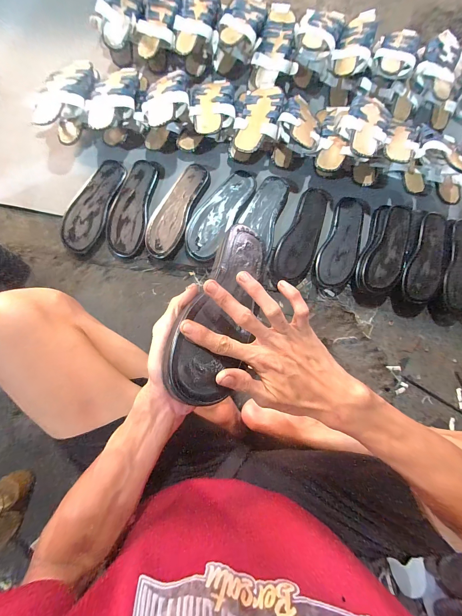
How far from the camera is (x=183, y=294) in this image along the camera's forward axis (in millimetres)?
291

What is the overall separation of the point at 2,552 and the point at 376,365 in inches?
34.40

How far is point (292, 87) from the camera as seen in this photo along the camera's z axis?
72.9 cm

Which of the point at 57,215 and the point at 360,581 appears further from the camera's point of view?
the point at 57,215

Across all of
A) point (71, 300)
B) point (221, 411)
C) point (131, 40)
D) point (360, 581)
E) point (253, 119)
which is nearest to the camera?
point (360, 581)

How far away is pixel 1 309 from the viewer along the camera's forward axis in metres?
0.27

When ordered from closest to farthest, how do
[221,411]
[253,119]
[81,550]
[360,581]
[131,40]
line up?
[360,581] → [81,550] → [221,411] → [253,119] → [131,40]

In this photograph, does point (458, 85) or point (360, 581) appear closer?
point (360, 581)

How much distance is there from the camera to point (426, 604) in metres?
0.58

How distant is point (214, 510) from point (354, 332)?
0.51 meters

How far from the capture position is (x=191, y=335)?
0.852 ft

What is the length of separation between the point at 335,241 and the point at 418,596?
0.83 metres

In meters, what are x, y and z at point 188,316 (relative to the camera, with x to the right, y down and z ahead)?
(-0.049, 0.010, 0.288)

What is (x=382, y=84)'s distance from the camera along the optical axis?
722mm

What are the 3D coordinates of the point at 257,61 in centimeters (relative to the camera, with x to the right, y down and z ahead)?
(7.2, -67.6, 68.3)

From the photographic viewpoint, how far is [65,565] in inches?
10.49

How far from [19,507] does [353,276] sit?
910 millimetres

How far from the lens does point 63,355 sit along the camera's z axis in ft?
1.00

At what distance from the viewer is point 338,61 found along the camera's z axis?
25.79 inches

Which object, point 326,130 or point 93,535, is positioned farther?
point 326,130

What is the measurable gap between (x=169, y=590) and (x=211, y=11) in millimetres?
1093

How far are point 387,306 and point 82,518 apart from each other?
29.20 inches

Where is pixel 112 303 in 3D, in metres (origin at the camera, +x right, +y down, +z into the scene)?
(-0.287, -0.011, 0.604)
